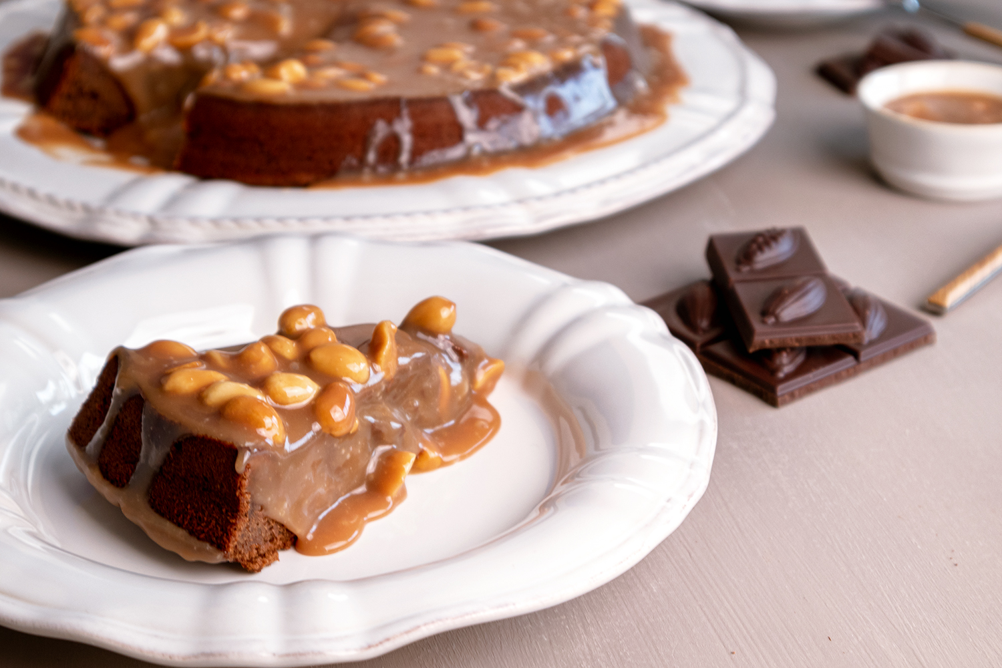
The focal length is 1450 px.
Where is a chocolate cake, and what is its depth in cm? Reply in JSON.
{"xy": [284, 429], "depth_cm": 35.4}
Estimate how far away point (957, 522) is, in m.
0.39
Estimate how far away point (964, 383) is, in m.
0.44
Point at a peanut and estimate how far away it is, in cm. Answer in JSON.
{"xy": [190, 381], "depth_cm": 35.8}
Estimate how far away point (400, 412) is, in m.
0.39
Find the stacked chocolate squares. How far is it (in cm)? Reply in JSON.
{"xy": [783, 318], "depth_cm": 42.6}
